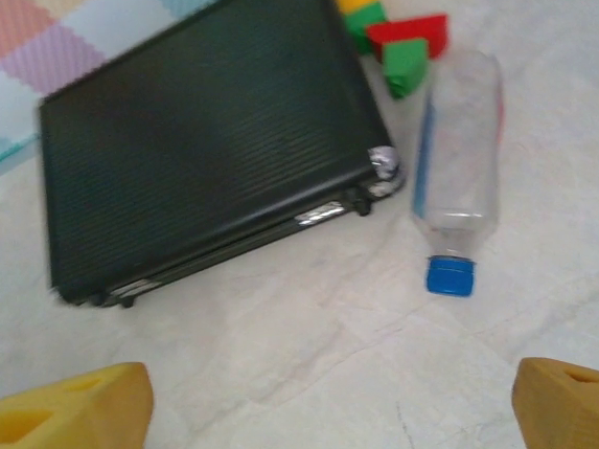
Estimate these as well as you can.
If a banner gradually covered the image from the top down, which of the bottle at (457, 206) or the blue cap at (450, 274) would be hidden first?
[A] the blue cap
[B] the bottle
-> [B] the bottle
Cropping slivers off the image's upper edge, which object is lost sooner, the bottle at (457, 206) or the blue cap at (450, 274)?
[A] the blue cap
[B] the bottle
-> [B] the bottle
